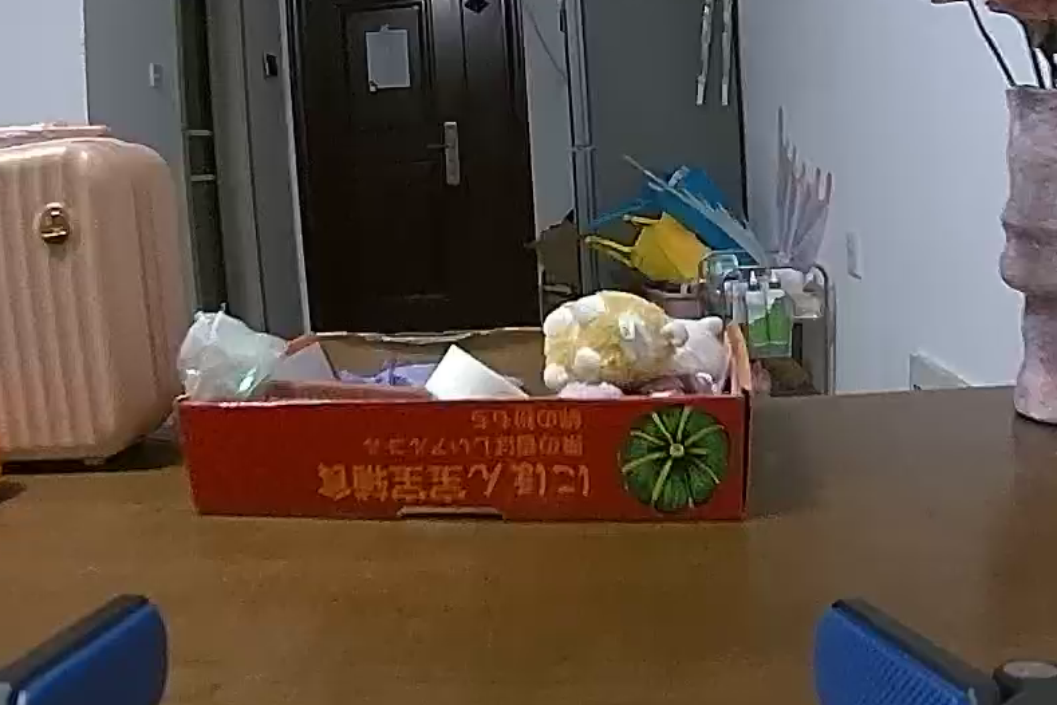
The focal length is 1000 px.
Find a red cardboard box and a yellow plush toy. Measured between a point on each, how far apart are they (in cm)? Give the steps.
Red cardboard box: pixel (628, 459), depth ≈ 52.4 cm
Yellow plush toy: pixel (607, 343), depth ≈ 54.8 cm
Gap in the image plane ≈ 6.2 cm
Depth gap = 54.8 - 52.4 = 2.4 cm
Straight-line distance = √(gap in the image plane² + depth gap²) = √(6.2² + 2.4²) = 6.6 cm
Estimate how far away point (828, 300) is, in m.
2.17
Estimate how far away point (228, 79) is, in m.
4.13
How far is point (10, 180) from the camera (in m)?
0.64
